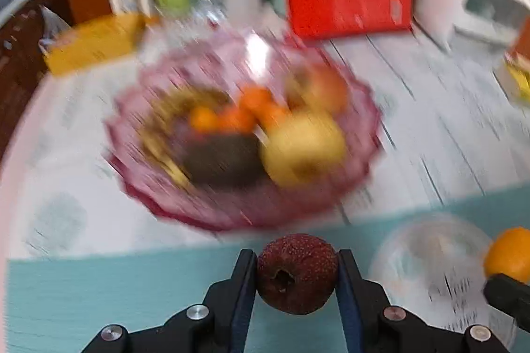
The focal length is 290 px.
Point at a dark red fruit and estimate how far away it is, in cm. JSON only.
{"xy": [296, 273], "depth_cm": 10.4}
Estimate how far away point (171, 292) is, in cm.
23.5
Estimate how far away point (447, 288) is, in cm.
26.0
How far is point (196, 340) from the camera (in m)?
0.068
